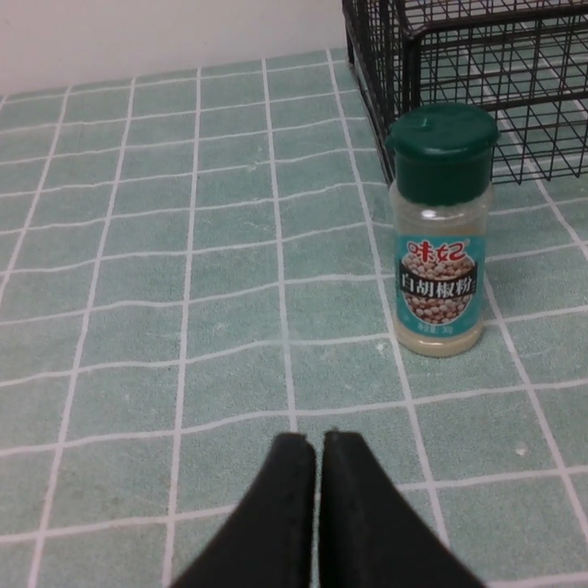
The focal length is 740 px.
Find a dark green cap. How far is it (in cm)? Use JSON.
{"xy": [441, 140], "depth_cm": 25.0}
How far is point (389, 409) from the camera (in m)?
0.29
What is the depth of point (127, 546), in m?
0.26
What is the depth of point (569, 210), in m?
0.38
